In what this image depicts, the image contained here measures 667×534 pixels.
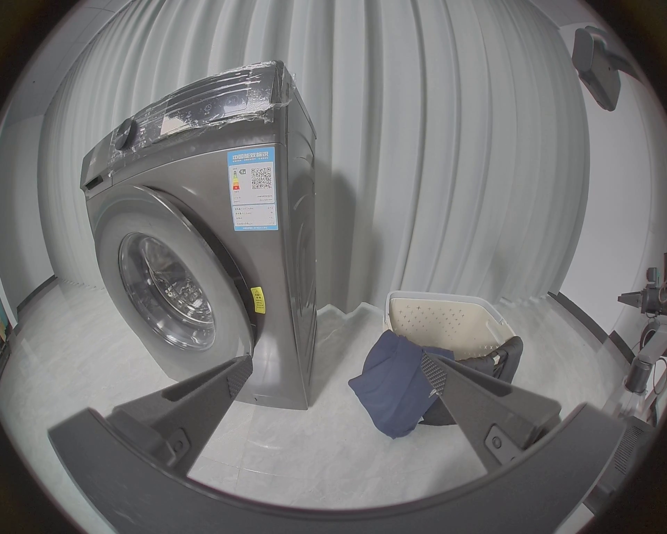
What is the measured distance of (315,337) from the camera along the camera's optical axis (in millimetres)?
747

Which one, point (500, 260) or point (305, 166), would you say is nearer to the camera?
point (305, 166)

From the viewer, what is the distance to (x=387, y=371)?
0.354m

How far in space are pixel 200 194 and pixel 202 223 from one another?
0.141ft

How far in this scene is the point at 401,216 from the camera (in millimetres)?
751

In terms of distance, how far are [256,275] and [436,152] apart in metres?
0.857

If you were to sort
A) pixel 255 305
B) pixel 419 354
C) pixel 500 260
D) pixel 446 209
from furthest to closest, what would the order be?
pixel 500 260 → pixel 446 209 → pixel 419 354 → pixel 255 305

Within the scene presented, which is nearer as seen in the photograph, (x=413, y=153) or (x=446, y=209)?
(x=413, y=153)

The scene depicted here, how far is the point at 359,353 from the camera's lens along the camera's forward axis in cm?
74.1

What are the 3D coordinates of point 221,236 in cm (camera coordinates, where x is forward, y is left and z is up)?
(24.2, 16.6, 4.5)

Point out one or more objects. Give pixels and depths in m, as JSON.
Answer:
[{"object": "basket", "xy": [445, 320], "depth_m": 0.573}]

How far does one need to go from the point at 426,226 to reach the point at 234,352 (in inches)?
34.54

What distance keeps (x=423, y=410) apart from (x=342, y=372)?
0.360 metres

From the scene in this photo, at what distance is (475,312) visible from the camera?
0.525m

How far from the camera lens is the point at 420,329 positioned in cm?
60.6

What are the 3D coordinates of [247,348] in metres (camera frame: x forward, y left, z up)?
(0.284, 0.151, -0.144)

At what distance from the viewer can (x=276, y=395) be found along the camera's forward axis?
447 millimetres

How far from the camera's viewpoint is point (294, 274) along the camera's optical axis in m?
0.305
